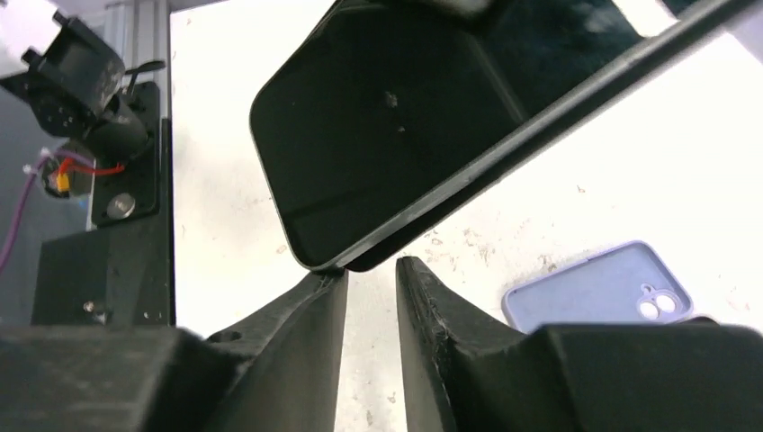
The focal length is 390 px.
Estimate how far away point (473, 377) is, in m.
0.05
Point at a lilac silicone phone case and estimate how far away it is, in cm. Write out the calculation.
Pixel: (598, 286)
Endpoints: (506, 292), (677, 279)
Size in pixels = sqrt((677 - 506)^2 + (292 - 279)^2) = 171 px
True size: about 15.4 cm
Distance from the camera = focal length * true size / size in pixels = 390 * 15.4 / 171 = 35.1 cm
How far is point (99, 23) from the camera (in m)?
0.57
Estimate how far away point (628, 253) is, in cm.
36.2
